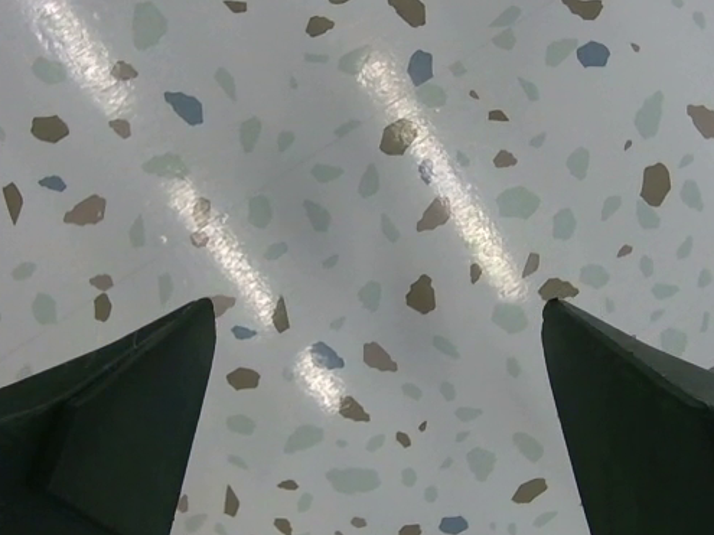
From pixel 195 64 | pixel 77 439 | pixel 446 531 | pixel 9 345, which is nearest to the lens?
pixel 77 439

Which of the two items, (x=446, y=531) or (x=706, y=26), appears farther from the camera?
(x=446, y=531)

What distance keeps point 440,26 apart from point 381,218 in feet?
0.299

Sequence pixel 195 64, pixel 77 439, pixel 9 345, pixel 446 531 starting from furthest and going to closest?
pixel 446 531, pixel 9 345, pixel 195 64, pixel 77 439

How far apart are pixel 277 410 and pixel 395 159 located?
139 mm

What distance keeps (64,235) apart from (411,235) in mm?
162

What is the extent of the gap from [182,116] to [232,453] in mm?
169

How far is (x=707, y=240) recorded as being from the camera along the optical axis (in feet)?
0.914

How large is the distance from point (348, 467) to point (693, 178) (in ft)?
0.751

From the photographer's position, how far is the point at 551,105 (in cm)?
26.0

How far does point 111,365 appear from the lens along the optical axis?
0.329ft

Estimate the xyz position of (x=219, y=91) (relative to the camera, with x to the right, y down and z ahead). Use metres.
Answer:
(-0.061, -0.079, 0.253)

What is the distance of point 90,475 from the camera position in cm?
8.9

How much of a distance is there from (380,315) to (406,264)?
28mm

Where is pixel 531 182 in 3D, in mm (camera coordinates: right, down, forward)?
(84, -41, 268)

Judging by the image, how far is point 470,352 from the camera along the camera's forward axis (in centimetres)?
28.8

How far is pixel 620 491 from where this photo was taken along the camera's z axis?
101mm

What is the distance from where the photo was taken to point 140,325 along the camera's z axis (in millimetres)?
278

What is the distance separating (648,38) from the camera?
254mm

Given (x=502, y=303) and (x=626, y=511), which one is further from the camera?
(x=502, y=303)

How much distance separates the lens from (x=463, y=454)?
0.992 ft

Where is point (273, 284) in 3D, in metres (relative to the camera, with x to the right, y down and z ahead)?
(-0.040, 0.008, 0.276)

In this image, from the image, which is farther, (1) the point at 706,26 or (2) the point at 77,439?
(1) the point at 706,26
